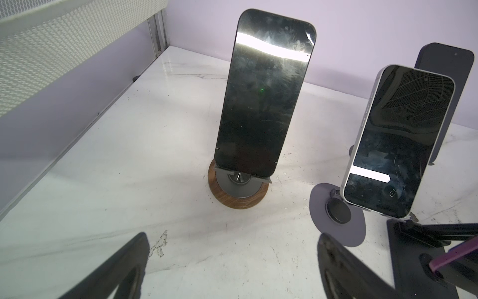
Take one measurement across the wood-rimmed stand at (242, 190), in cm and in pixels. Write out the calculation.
Physical size ≈ 8.3 cm
Edge pixels: (208, 178), (262, 198)
Size in the image = sqrt((262 - 208)^2 + (198 - 178)^2) = 58 px
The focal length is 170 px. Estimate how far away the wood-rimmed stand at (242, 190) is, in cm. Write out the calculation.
Depth = focal length * physical size / size in the image = 170 * 8.3 / 58 = 24.3 cm
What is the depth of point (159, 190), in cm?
23.5
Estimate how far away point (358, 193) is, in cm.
18.7
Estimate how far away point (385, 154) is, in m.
0.183
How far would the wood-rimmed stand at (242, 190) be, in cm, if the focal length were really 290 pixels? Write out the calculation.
Depth = focal length * physical size / size in the image = 290 * 8.3 / 58 = 41.5 cm
